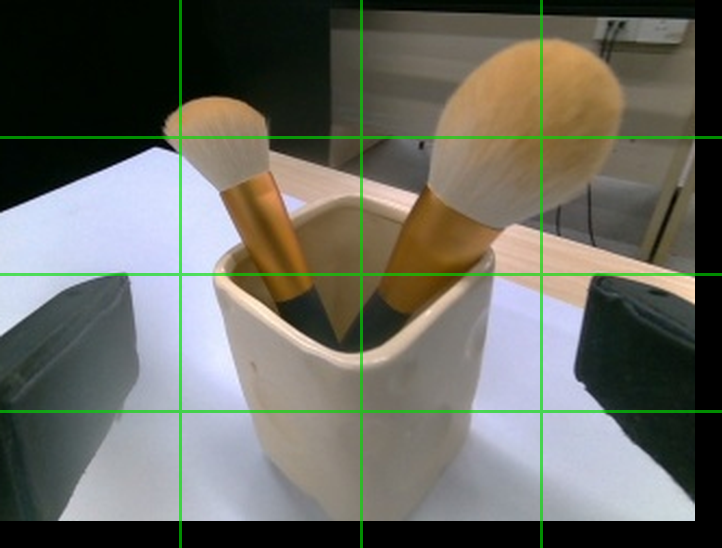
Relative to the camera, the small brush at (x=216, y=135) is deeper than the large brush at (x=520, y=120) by 2.9 cm.
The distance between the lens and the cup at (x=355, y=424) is 14.3 cm.
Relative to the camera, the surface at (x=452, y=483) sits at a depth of 21.1 cm.
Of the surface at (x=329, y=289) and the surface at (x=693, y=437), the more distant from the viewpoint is the surface at (x=329, y=289).
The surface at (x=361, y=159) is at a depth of 205.8 cm.
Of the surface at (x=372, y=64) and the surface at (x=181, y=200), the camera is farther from the surface at (x=372, y=64).
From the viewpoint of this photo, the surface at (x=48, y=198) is 47.2 cm away.
